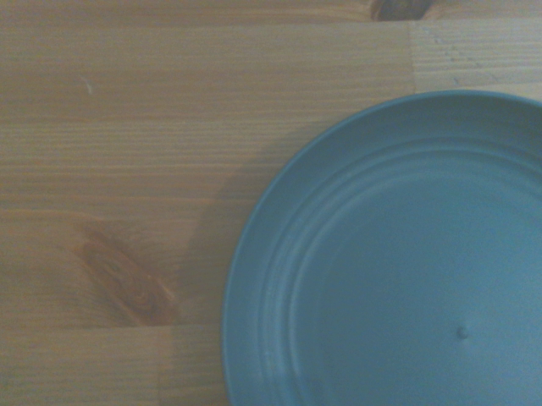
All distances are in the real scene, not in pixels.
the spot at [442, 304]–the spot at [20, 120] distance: 8.1 inches
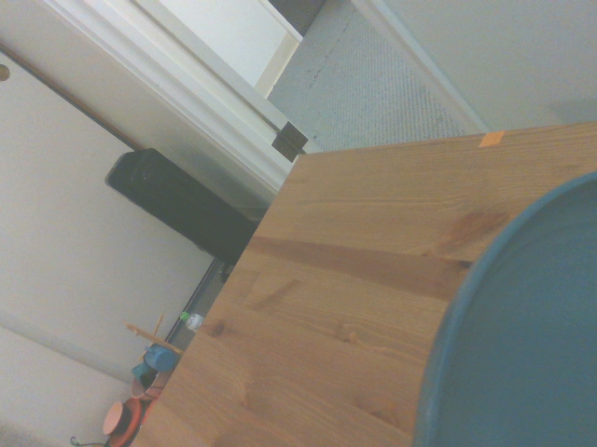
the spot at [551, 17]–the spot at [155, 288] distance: 78.9 inches
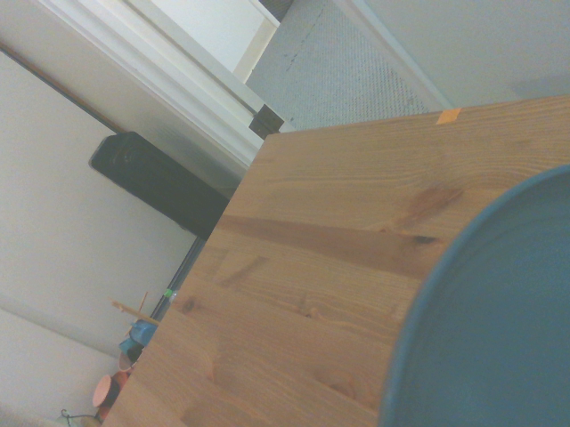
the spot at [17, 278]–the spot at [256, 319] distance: 73.8 inches
